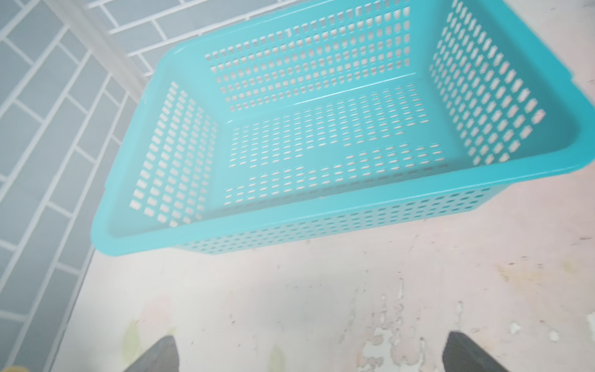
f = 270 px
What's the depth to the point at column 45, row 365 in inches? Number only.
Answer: 13.4
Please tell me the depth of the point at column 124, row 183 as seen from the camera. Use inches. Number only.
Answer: 10.0
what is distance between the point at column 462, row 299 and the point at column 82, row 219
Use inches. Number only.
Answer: 20.0
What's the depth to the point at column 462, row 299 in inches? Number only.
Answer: 8.3
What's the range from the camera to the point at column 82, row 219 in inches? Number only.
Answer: 16.9
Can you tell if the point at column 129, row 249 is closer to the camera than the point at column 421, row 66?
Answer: yes
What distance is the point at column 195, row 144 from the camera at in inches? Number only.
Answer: 13.6
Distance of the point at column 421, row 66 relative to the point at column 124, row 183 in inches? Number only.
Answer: 14.1
